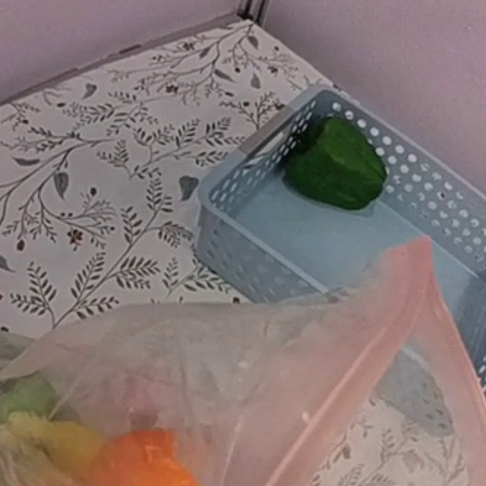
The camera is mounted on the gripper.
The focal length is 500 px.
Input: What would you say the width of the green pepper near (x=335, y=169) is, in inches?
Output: Around 4 inches, I'd say.
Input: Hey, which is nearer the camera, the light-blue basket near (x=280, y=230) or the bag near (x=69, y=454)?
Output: the bag
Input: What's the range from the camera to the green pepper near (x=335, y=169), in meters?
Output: I'd say 0.43 meters.
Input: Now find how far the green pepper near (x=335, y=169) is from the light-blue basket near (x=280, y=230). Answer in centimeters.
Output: approx 8 centimeters
